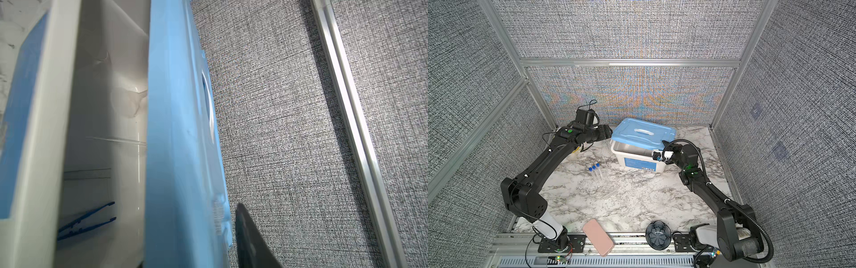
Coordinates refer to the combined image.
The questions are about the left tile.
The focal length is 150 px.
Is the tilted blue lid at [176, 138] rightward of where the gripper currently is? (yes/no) No.
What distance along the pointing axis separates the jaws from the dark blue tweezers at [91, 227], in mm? I'd say 76 mm.
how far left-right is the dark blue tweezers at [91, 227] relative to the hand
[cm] Approximately 17 cm to the left.
